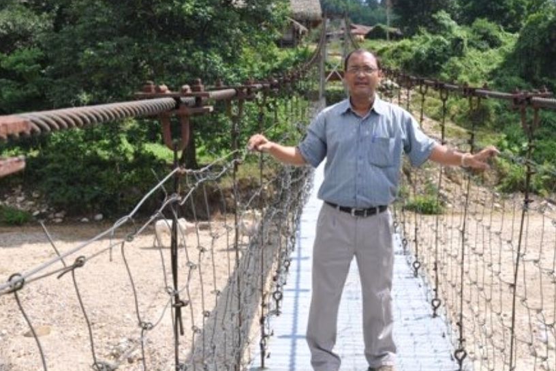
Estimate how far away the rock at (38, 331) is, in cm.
468.8
